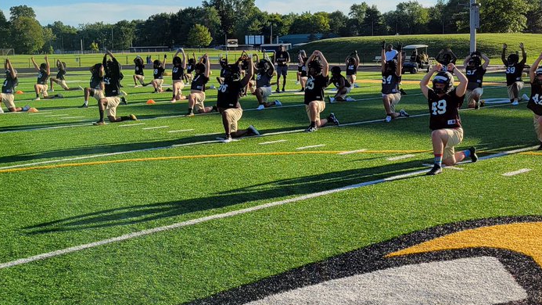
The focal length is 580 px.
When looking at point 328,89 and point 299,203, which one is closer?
point 299,203

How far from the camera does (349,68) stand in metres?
23.0

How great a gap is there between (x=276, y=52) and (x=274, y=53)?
4.29ft

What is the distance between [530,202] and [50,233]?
6.00m

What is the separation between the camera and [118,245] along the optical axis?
20.8 feet

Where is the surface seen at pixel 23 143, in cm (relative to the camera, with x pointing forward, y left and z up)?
(1353, 570, 22)

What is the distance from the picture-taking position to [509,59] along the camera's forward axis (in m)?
18.6

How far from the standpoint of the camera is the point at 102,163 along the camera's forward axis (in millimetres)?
10898

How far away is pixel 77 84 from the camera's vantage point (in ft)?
113

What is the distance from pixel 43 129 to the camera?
1589 cm

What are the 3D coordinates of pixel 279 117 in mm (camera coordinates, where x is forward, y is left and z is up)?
(17141, -262, 1044)

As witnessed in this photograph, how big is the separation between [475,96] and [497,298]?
13484mm

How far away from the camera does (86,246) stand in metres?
6.36

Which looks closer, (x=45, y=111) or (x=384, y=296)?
(x=384, y=296)

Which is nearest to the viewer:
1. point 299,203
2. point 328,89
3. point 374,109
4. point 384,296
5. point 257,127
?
point 384,296

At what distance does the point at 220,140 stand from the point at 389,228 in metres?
7.14

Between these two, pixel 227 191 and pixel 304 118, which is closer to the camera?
pixel 227 191

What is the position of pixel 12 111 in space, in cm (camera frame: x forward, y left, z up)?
(2019, 890, 144)

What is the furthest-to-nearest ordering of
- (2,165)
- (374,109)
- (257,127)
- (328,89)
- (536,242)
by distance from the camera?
1. (328,89)
2. (374,109)
3. (257,127)
4. (2,165)
5. (536,242)

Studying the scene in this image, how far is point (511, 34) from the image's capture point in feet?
227

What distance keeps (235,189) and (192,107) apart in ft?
33.0

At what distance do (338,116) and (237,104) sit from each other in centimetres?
479

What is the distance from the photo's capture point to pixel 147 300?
4997 mm
